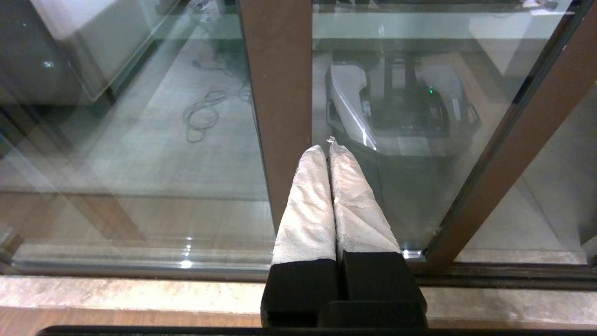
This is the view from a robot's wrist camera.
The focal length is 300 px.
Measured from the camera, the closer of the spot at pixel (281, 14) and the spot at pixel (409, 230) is the spot at pixel (281, 14).
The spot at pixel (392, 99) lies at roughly 52 cm from the camera.
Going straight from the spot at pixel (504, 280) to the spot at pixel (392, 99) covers 77 cm.
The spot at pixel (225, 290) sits 95 cm from the camera.
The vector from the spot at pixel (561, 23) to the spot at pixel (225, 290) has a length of 98 cm.
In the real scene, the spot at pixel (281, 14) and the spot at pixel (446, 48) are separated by 26 cm, point to point.
